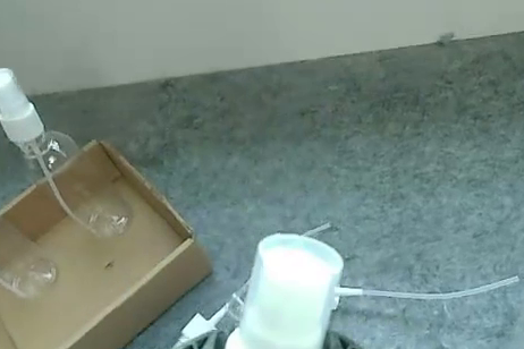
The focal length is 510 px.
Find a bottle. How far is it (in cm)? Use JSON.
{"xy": [101, 211], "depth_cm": 41.3}
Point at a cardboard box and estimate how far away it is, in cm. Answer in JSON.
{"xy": [43, 343], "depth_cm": 37.5}
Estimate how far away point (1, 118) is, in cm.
31.9
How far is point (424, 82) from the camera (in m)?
0.415
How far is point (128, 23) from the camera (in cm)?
46.4
